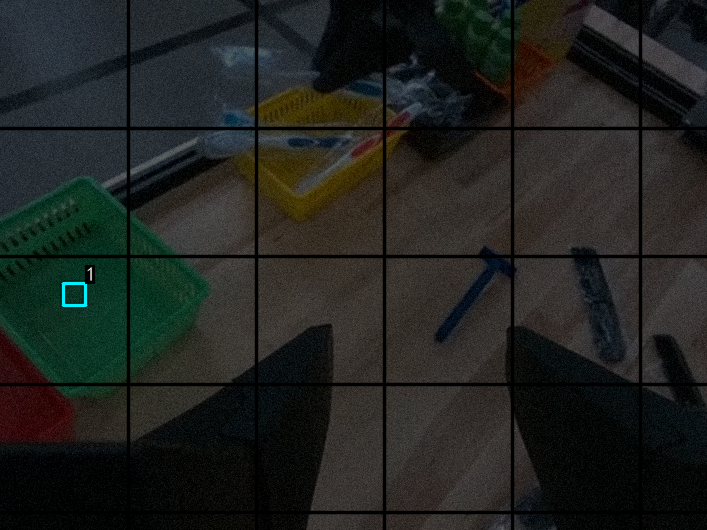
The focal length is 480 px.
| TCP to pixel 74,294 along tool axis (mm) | 253 |
